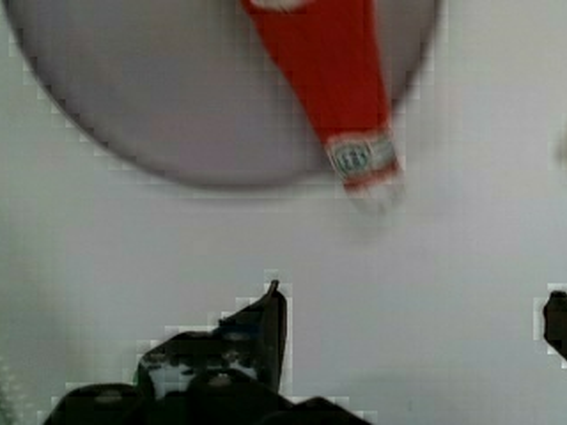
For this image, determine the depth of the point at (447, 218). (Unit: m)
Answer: ~0.320 m
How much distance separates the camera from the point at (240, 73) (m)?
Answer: ~0.314 m
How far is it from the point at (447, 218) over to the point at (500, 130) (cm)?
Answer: ~6.1 cm
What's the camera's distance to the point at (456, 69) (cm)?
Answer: ~32.0 cm
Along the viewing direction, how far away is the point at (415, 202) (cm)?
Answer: ~32.0 cm
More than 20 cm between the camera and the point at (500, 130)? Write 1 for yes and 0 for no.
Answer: 1
